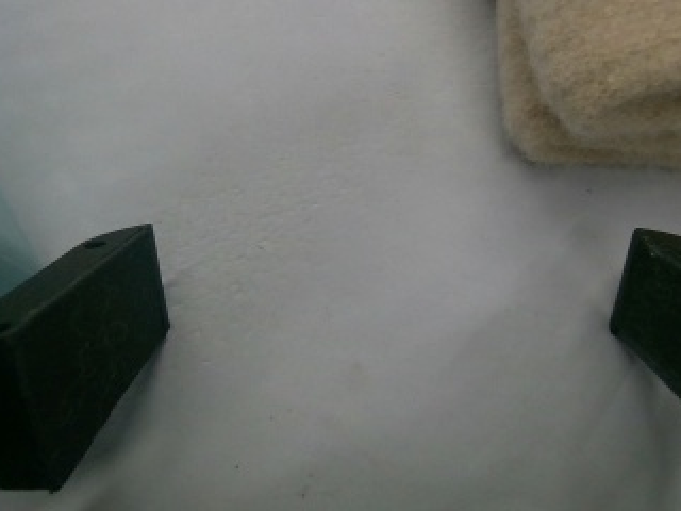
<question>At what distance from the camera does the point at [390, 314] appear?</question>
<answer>about 0.097 m</answer>
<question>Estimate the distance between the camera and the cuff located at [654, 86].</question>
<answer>about 0.079 m</answer>
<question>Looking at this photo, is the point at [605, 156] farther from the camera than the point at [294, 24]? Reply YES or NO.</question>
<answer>NO</answer>
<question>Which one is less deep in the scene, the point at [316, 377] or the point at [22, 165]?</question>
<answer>the point at [316, 377]</answer>
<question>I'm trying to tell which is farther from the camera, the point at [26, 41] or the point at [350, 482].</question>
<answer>the point at [26, 41]</answer>
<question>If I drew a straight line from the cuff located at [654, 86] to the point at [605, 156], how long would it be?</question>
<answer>about 0.028 m</answer>
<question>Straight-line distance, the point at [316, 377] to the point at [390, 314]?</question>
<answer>about 0.020 m</answer>
